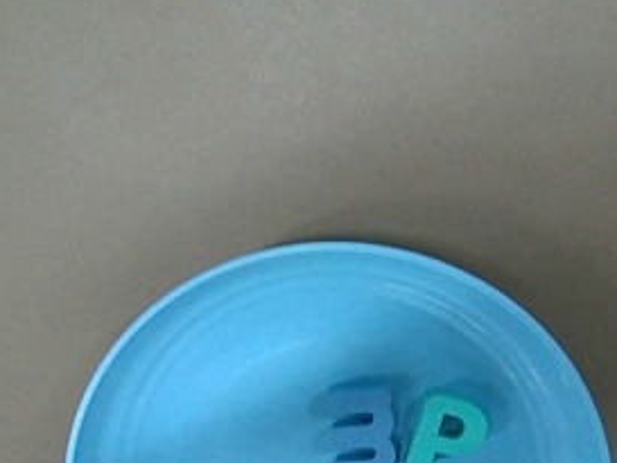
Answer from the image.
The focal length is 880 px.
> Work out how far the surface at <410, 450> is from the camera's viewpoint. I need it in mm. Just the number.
311
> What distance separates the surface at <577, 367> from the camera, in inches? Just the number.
12.6
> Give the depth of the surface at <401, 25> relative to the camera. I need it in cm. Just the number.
30.6
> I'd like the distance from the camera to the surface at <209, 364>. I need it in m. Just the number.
0.318
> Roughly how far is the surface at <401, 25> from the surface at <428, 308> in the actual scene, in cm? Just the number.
9.7
